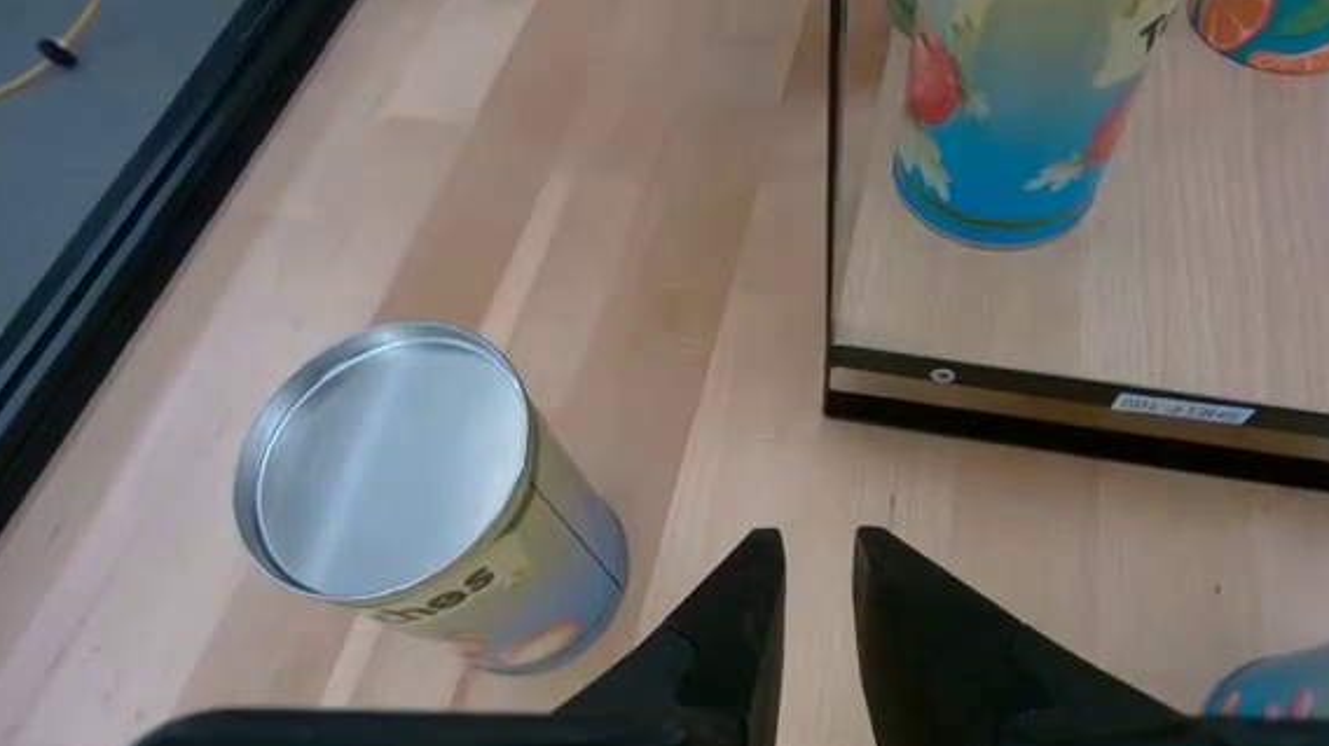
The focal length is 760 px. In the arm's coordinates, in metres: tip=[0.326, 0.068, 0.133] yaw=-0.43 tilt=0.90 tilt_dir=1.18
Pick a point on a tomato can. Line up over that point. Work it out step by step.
Tomato can: pixel (427, 520)
Where the gripper would land: (807, 725)
Offset right in the picture ≈ -0.081 m
Offset up in the picture ≈ 0.026 m
Picture right, in the arm's axes = (cos(yaw), sin(yaw)) = (cos(-0.43), sin(-0.43)) = (0.909, -0.417)
Picture up, in the arm's axes = (-sin(yaw), cos(yaw)) = (0.417, 0.909)
Move = offset right · picture right + offset up · picture up = -0.081 · (0.909, -0.417) + 0.026 · (0.417, 0.909) = (-0.063, 0.057) m
Target = tip + move = (0.326, 0.068) + (-0.063, 0.057) = (0.263, 0.125) m
Distance to move = √((-0.063)² + 0.057²) = 0.085 m
Lined up before moving (within 0.02 m)? 0.085 ≥ 0.02, so no
